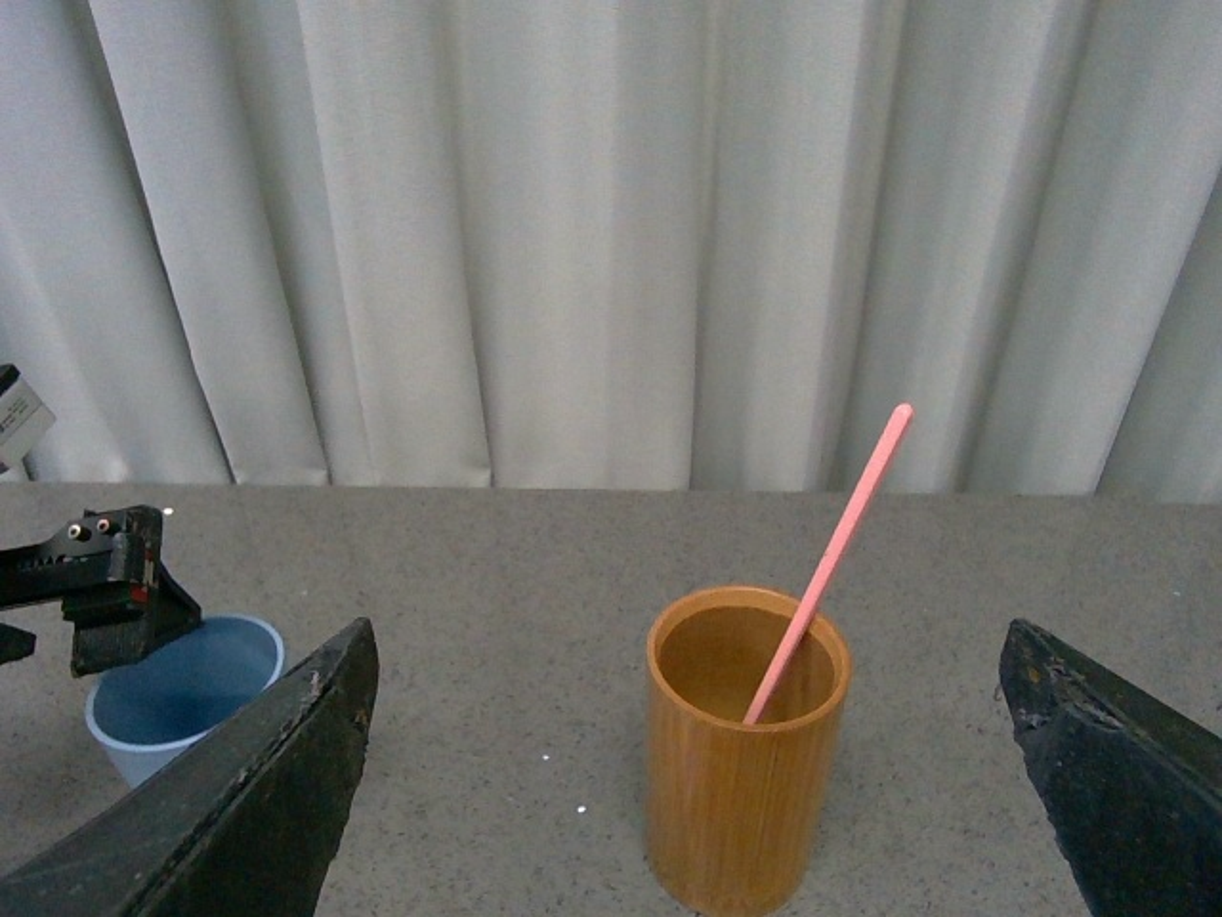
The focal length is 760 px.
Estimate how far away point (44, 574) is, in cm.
30.7
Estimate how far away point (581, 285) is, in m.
0.571
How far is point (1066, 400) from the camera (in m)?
0.636
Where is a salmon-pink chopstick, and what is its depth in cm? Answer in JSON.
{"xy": [902, 415], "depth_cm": 30.7}
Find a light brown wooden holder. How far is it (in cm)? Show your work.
Location: (736, 791)
Edge pixels: (650, 751), (833, 751)
Size in the image = 833 - 650 = 183 px
Physical size: about 7.4 cm
Distance = focal length * physical size / size in the image = 760 * 7.4 / 183 = 30.7 cm
